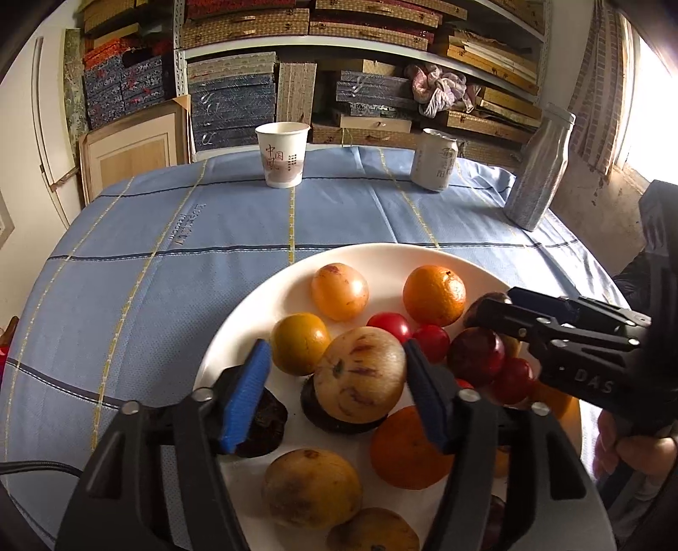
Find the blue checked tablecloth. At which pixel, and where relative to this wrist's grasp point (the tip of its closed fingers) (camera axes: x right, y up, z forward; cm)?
(170, 237), offset (-18.9, 8.2, 12.3)

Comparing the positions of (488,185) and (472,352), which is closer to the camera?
(472,352)

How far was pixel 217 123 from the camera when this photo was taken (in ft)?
3.071

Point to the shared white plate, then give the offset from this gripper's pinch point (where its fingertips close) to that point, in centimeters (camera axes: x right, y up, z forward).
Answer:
[263, 297], offset (-4.5, 2.3, 3.0)

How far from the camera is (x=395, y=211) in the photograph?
316mm

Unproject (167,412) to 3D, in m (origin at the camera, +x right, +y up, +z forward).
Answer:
(-0.056, -0.044, 0.065)

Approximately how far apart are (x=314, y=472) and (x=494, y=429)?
70mm

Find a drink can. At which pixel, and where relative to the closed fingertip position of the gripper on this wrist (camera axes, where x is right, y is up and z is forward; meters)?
[434, 159], offset (0.146, 0.210, 0.202)

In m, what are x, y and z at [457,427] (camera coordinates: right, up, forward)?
(0.037, -0.045, 0.063)

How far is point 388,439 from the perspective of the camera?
0.102m

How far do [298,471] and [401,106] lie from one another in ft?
4.319

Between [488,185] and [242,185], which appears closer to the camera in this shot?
[242,185]

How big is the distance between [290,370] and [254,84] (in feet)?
3.896

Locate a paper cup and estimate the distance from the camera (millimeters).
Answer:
[283, 155], 305 millimeters

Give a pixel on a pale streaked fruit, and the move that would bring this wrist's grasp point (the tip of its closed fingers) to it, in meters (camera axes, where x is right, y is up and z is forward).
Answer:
[360,375], offset (0.010, -0.002, -0.035)

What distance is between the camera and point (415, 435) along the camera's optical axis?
98mm

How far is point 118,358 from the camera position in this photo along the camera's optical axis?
14.9 centimetres

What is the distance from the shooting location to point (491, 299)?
0.155 metres

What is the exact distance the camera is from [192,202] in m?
0.308

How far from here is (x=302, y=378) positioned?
150 millimetres

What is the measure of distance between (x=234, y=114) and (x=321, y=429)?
4.021ft

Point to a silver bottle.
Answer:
(540,165)

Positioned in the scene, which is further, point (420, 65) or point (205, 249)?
point (420, 65)
